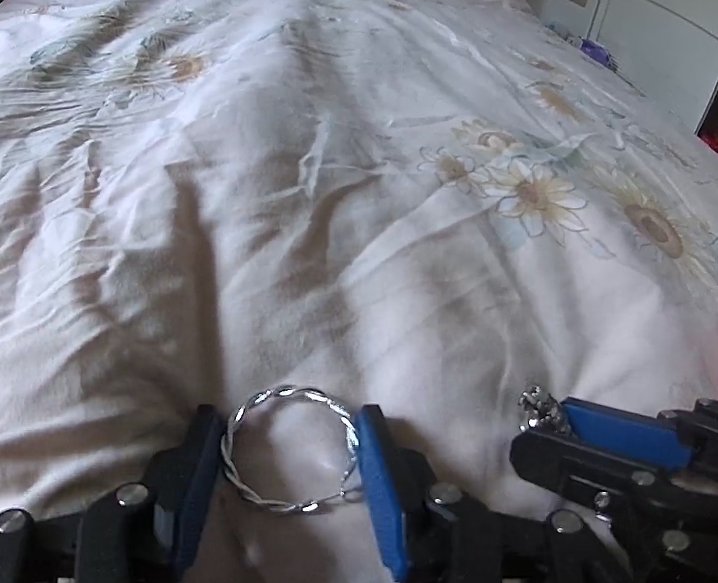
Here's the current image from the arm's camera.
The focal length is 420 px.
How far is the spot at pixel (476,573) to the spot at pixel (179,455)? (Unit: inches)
Roughly 2.7 inches.
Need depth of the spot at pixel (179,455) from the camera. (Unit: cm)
Roughly 8.4 centimetres.
